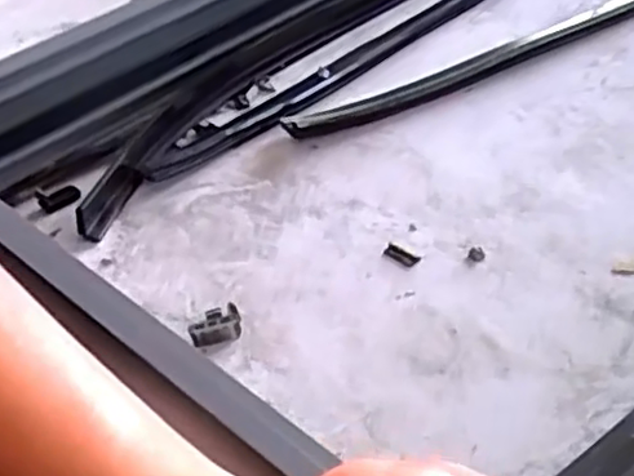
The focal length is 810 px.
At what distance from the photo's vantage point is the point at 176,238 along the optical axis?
22.16 inches

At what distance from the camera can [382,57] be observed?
28.39 inches

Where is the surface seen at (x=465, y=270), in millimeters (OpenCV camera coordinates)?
(95, 21, 516)

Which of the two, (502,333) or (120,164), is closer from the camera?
(502,333)

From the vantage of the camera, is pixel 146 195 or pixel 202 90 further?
pixel 202 90

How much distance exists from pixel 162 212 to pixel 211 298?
9.6cm

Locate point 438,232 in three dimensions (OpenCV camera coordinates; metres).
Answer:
(0.082, -0.003, 0.545)

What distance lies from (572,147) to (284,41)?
0.900 ft

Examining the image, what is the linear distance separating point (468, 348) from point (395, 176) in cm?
17.7

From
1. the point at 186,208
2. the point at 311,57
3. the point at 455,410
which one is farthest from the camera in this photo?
the point at 311,57

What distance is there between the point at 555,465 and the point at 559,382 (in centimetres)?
5.3

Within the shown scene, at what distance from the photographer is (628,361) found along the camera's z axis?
1.480 feet

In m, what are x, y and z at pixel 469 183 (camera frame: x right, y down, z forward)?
(0.111, -0.039, 0.586)

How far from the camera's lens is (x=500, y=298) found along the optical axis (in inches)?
19.42

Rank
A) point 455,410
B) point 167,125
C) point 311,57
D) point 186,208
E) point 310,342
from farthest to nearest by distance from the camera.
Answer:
point 311,57 > point 167,125 > point 186,208 > point 310,342 > point 455,410

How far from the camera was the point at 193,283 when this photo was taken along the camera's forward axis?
0.529m

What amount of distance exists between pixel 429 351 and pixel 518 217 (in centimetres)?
13.6

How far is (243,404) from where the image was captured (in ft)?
1.167

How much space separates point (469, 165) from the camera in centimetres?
60.4

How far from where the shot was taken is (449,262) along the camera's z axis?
525 mm

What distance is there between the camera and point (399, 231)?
549 mm

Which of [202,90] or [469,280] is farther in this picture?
[202,90]

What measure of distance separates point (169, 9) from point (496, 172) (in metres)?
0.299
